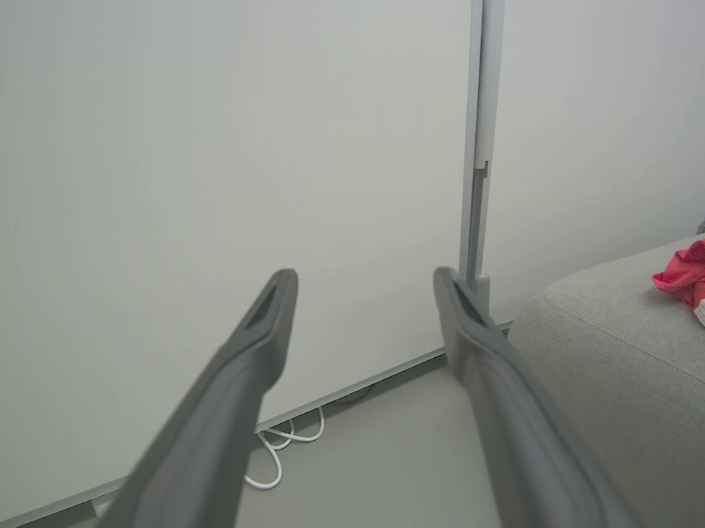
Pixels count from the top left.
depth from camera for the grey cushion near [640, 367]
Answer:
39.2 cm
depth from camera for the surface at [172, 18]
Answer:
43.8 cm
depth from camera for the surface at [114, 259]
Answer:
50.2 cm
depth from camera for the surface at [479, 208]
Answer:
75.8 cm
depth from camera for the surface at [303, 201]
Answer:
58.8 cm
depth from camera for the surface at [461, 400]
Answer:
79.8 cm
